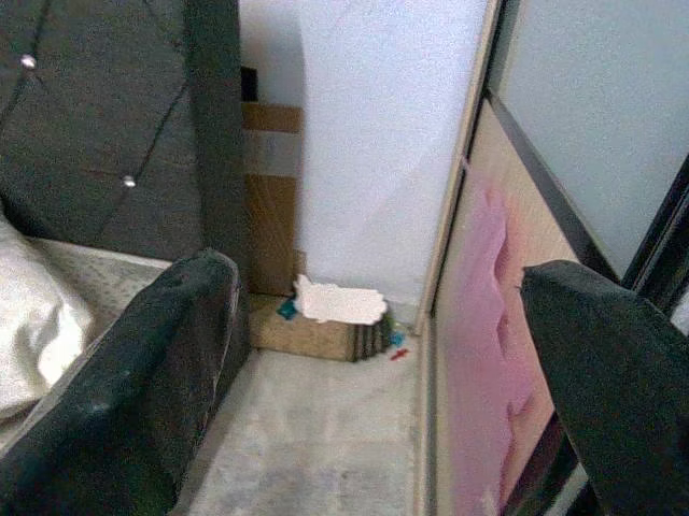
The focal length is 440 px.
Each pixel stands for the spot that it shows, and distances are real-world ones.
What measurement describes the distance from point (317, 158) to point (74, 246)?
57.5 centimetres

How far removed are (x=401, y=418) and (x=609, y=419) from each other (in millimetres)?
1000

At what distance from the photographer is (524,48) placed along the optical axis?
691 mm

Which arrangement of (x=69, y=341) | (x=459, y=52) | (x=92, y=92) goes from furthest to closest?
(x=459, y=52)
(x=92, y=92)
(x=69, y=341)

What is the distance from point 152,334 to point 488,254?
636mm

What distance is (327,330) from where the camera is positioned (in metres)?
1.13

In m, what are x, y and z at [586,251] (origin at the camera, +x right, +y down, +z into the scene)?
(0.192, -0.003, 0.345)

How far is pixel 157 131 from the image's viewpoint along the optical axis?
0.70 m

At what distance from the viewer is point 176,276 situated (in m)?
0.08

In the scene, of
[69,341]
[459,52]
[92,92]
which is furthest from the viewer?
[459,52]

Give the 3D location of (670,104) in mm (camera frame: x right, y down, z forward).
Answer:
(209, -97, 279)

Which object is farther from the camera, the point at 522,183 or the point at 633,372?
the point at 522,183

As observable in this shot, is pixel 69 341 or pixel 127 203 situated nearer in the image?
pixel 69 341

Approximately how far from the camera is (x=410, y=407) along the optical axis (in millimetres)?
1030

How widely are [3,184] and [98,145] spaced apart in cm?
23.8

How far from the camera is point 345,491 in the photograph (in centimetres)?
85.8

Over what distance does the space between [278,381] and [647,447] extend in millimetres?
1051

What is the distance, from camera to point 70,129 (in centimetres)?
72.9

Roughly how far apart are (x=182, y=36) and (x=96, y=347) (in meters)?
0.69

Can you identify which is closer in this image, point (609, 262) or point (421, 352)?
point (609, 262)

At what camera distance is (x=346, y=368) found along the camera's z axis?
1111 mm

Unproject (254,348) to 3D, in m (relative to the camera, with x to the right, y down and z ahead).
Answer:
(-0.238, 0.247, 1.139)

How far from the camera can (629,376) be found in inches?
2.59
